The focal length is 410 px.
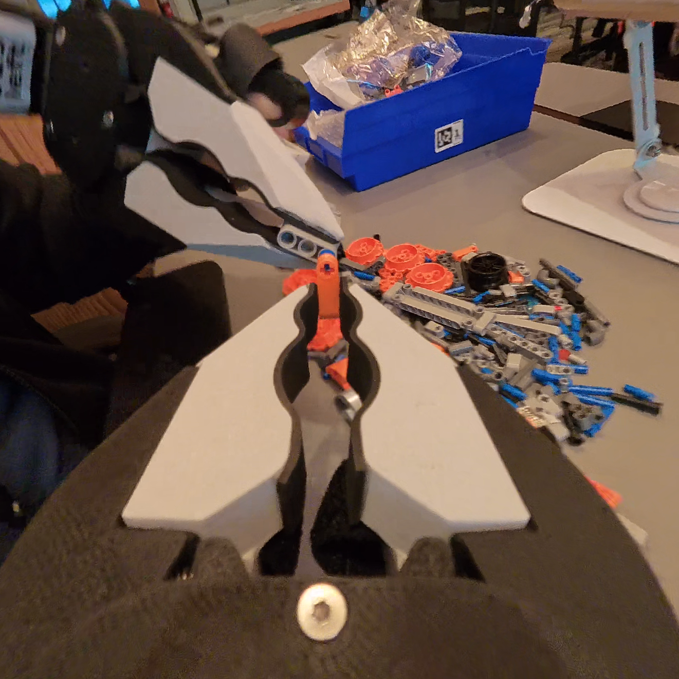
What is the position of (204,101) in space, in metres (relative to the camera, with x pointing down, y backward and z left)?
(-0.093, -0.155, 0.052)

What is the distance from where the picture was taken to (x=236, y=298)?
41.3 cm

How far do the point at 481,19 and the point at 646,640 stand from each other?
3103 mm

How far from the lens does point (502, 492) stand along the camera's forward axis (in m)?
0.070

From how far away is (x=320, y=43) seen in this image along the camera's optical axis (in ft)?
4.448

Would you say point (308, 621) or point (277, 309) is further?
point (277, 309)

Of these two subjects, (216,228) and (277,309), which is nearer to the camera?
(277,309)

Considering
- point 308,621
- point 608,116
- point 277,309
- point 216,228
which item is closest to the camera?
point 308,621

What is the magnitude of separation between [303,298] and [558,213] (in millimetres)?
379

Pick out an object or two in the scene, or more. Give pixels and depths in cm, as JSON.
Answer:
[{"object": "orange connector", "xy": [329, 295], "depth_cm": 14.1}, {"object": "beam", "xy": [297, 243], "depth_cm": 15.3}, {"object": "white book stand", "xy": [645, 207], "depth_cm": 37.7}, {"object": "blue bin", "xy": [437, 111], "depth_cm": 49.6}]

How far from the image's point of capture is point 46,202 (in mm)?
345

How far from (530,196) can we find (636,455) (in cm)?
29.8

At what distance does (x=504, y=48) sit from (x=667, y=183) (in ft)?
1.035

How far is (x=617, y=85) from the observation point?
62.6 cm

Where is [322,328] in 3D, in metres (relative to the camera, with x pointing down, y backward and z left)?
(-0.010, -0.333, 0.015)

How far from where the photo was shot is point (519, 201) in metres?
0.442

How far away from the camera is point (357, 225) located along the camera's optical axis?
472mm

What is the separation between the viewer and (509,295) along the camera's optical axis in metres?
0.329
